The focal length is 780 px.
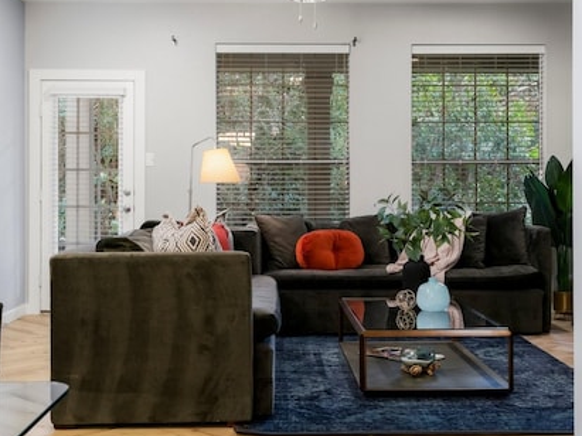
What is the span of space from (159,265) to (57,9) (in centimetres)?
423

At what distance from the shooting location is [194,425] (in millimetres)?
3422

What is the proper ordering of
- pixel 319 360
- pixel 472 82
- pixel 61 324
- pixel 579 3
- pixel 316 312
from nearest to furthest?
pixel 579 3 → pixel 61 324 → pixel 319 360 → pixel 316 312 → pixel 472 82

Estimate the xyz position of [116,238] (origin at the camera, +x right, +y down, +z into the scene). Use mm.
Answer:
(-850, 99, 3864)

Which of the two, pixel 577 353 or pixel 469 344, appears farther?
pixel 469 344

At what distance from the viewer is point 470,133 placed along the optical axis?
267 inches

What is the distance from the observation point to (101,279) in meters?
3.34

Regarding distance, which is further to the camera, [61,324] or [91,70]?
[91,70]

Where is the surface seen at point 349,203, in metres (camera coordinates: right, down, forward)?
(0.51, -0.13, 6.79)

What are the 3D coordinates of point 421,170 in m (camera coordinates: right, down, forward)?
(1.15, -0.42, 6.78)

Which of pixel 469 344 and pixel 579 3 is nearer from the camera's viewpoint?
pixel 579 3

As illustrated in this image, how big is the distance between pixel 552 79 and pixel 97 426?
4.97 meters

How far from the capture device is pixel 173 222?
439cm

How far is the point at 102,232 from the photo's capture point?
22.6 feet

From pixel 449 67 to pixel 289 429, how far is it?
14.2 ft

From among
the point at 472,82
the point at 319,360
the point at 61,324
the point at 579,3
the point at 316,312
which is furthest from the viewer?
the point at 472,82

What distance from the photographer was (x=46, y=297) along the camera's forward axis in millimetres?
6821

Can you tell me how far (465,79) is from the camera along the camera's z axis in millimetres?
6733

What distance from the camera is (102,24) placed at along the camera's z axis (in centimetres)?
676

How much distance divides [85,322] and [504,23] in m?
4.80

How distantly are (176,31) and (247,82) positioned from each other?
29.5 inches

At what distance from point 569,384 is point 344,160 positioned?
329 centimetres

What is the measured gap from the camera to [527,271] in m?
5.55
